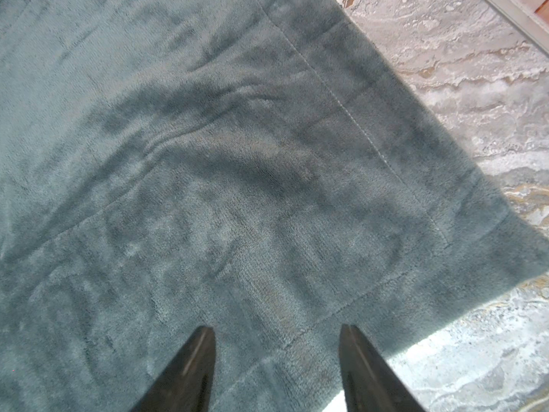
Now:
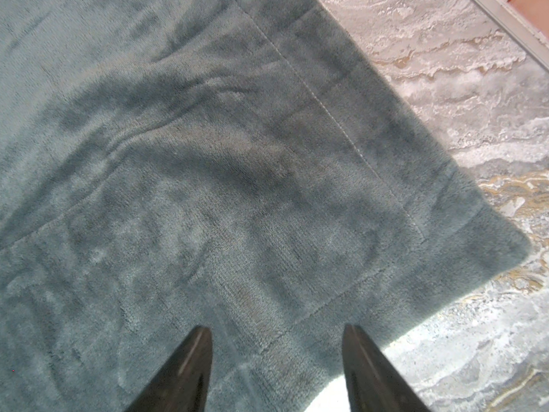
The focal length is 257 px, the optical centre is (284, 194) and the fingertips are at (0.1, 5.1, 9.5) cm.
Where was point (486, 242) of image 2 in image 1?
[511, 249]
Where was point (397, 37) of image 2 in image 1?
[423, 48]
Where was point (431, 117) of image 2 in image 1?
[455, 125]
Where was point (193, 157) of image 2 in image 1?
[224, 160]
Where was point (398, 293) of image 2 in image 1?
[421, 297]
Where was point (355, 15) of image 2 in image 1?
[381, 27]
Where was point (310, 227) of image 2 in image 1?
[333, 229]
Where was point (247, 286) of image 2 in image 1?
[271, 283]
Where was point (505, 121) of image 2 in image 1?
[532, 130]
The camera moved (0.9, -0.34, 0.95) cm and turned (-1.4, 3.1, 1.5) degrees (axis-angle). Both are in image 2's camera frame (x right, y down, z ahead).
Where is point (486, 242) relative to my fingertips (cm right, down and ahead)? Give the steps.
Match in image 1: (511, 249)
Lens distortion: small
Corrected for the turn = (511, 249) rotated by (1.4, -3.1, -1.5) degrees = (488, 235)
Parallax in y = 235 − 242 = -7 px, too small to triangulate
Depth ≈ 17.2 cm
Right of the camera = (x − centre x) × depth ÷ focal length = (486 − 284) × 17.2 ÷ 257 = 13.5 cm
Down from the camera = (y − centre y) × depth ÷ focal length = (242 − 194) × 17.2 ÷ 257 = 3.2 cm
From the fingertips = (right, down, depth) − fingertips = (13.5, 3.2, 17.2) − (0.1, 5.1, 9.5) = (13.4, -1.9, 7.7) cm
If I closed now, would that point be between the fingertips? no
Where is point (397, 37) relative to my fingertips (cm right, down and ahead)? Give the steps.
Match in image 1: (423, 48)
Lens distortion: small
Corrected for the turn = (423, 48) rotated by (1.4, -3.1, -1.5) degrees = (403, 40)
Parallax in x = 403 − 397 = 6 px, too small to triangulate
Depth ≈ 18.8 cm
Right of the camera ≈ 8.3 cm
Down from the camera ≈ -10.7 cm
From the fingertips = (right, down, depth) − fingertips = (8.3, -10.7, 18.8) − (0.1, 5.1, 9.5) = (8.2, -15.8, 9.3) cm
If I closed now, would that point be between the fingertips? no
